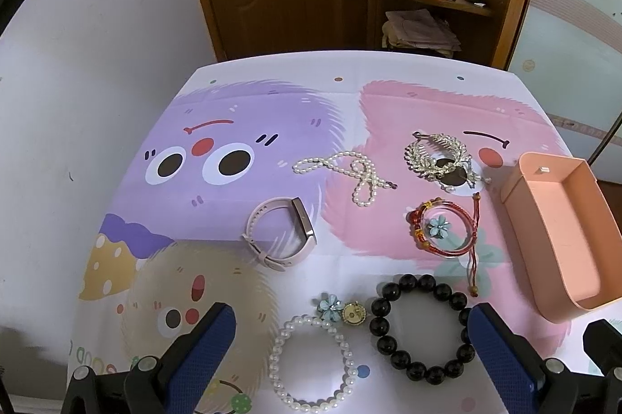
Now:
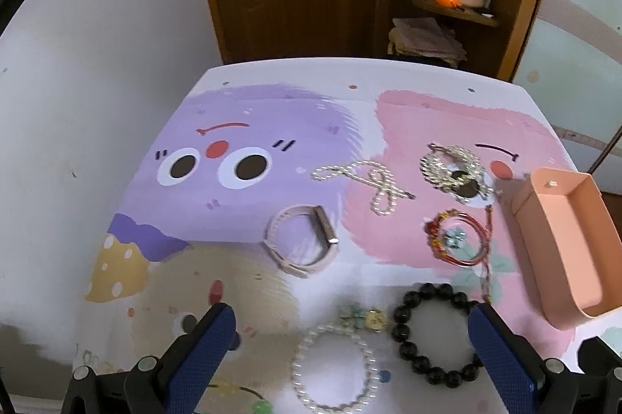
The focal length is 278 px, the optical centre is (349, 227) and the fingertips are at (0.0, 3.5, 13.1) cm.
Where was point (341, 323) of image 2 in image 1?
[318, 316]
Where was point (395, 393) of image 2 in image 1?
[374, 389]
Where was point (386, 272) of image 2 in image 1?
[365, 264]
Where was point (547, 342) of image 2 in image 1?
[543, 338]
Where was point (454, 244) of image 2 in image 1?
[437, 233]
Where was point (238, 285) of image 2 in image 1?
[219, 280]
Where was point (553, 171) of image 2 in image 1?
[545, 157]
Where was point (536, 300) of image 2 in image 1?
[527, 292]
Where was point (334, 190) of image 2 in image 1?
[315, 182]
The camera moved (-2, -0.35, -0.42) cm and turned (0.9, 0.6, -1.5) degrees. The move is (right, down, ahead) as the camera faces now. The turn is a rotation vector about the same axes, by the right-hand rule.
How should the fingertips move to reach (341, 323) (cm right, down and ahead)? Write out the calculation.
In image 1: (318, 316)
Lens distortion: small
Corrected for the turn = (318, 316) rotated by (-0.9, -0.6, 1.5) degrees = (312, 320)
Shift in x = 312 − 341 = -29 px
Pixels from centre = 312 − 349 = -37 px
Depth = (focal length × move right − pixels from centre × move ahead) ÷ shift = (278 × (-2) − (-37) × (-0.42)) ÷ (-29) = (-556 − 15.54) ÷ (-29) = -571.54 ÷ (-29) = 19.7 cm
Right of the camera ≈ -0.6 cm
Down from the camera ≈ 7.1 cm
Offset = (right, down, depth) − fingertips = (-0.6, 7.1, 19.7) − (0.0, 3.5, 13.1) = (-0.6, 3.6, 6.6) cm
If I closed now, would that point be between the fingertips? no
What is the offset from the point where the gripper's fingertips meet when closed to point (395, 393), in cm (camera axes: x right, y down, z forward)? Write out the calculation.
In image 1: (374, 389)
Lens distortion: too large to triangulate
Depth ≈ 16.8 cm
Right of the camera ≈ 3.3 cm
Down from the camera ≈ 11.7 cm
Offset = (right, down, depth) − fingertips = (3.3, 11.7, 16.8) − (0.0, 3.5, 13.1) = (3.3, 8.2, 3.7) cm
If I closed now, would that point be between the fingertips? no
